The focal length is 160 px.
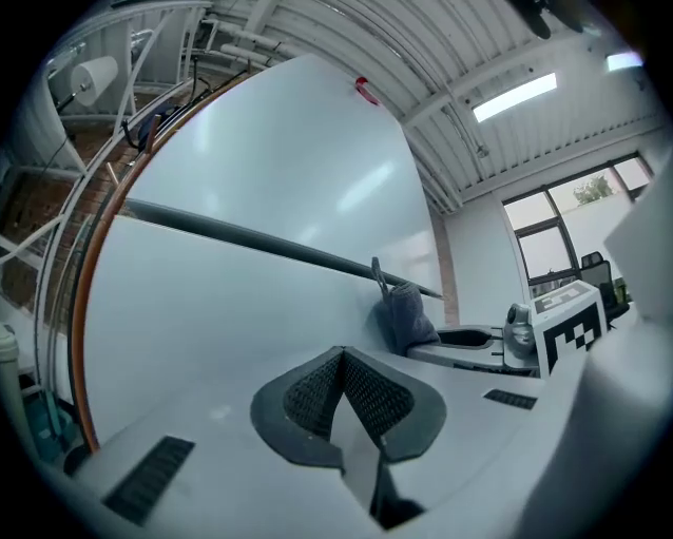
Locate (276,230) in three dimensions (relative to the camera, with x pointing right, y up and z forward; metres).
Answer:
(-0.047, 0.031, 0.121)

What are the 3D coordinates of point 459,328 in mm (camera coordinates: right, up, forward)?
(160, -78, 171)

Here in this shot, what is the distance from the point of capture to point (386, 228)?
22.6cm

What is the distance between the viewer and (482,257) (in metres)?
2.094

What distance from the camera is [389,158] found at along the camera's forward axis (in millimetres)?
328

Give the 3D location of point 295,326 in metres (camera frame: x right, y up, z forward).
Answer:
(-0.031, -0.043, 0.115)

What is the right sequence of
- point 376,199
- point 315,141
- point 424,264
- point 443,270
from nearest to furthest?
point 315,141 → point 376,199 → point 424,264 → point 443,270

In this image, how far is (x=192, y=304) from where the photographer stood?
0.079m

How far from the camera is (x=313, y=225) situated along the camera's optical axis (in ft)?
0.473

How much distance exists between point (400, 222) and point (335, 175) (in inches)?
5.61

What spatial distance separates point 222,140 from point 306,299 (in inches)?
6.50

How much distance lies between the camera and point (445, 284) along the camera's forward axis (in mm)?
2015

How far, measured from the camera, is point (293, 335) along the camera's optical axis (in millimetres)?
112

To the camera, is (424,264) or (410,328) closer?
(410,328)

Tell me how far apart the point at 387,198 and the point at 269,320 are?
0.256m

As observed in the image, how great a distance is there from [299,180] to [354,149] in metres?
0.162

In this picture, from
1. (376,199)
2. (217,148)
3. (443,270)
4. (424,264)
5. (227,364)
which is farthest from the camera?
(443,270)

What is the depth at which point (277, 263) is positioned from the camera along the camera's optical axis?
0.383 feet

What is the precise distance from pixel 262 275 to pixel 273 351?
0.054m

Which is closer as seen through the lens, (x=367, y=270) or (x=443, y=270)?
(x=367, y=270)

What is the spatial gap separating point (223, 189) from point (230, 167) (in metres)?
0.025

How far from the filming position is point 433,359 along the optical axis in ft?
0.427

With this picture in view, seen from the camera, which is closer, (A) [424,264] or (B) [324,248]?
(B) [324,248]
